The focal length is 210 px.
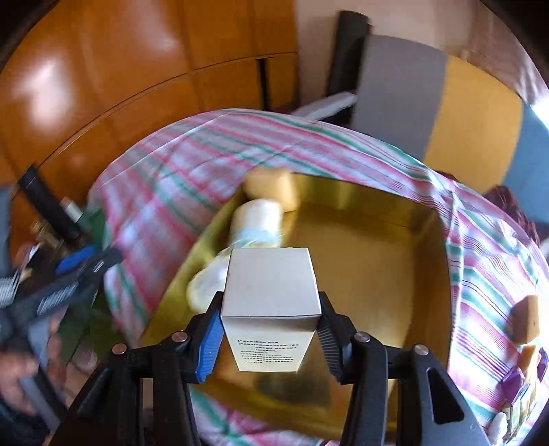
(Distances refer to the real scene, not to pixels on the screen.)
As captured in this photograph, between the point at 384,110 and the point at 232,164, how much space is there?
758 millimetres

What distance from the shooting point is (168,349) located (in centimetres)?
6.5

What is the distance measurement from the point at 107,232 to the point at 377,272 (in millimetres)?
451

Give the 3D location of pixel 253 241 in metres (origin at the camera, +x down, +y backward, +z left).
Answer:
(0.002, -0.239, 0.019)

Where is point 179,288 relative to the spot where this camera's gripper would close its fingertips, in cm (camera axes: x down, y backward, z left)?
(1.5, -7.4, 9.6)

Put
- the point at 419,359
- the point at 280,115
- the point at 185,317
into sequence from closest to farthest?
1. the point at 419,359
2. the point at 185,317
3. the point at 280,115

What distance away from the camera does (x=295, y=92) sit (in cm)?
111.7

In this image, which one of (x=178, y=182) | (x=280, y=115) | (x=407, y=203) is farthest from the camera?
(x=280, y=115)

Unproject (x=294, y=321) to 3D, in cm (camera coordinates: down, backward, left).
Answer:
(4.1, -9.9, -1.2)

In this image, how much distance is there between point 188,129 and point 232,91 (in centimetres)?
46.1

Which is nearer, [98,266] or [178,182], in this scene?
[98,266]

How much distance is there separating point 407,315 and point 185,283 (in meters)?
0.254

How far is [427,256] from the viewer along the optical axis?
22.7cm

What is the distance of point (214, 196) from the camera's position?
34.8 cm

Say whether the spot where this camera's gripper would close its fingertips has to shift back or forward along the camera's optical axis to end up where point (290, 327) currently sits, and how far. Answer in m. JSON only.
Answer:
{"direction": "back", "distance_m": 0.026}

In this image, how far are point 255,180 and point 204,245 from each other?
0.107 meters

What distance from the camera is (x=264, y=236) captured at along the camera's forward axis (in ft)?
0.788

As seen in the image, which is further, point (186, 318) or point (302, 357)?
point (186, 318)

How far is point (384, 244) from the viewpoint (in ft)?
0.839

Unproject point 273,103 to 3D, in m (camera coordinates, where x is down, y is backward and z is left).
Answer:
(-0.777, -1.024, -0.022)

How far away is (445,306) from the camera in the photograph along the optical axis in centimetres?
15.1

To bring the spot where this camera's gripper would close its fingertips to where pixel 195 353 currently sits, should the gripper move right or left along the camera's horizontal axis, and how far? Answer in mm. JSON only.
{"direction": "left", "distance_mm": 29}

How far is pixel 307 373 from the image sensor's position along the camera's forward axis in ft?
0.582

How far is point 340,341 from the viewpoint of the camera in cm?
7.4

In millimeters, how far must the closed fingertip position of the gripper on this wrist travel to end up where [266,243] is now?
116

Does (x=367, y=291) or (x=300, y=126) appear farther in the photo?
(x=300, y=126)

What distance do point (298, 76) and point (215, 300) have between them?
145.8cm
